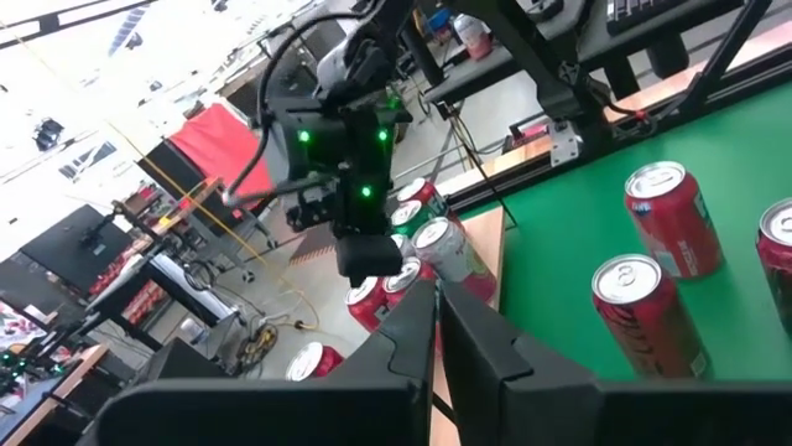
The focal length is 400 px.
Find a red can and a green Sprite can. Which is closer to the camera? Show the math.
Red can: at (366, 302), depth ≈ 48.5 cm
Green Sprite can: at (413, 214), depth ≈ 57.3 cm
Comparison: 48.5 < 57.3
Closer to the camera: red can
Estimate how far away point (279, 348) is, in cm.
275.6
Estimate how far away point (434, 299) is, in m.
0.091
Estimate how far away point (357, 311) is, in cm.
49.1
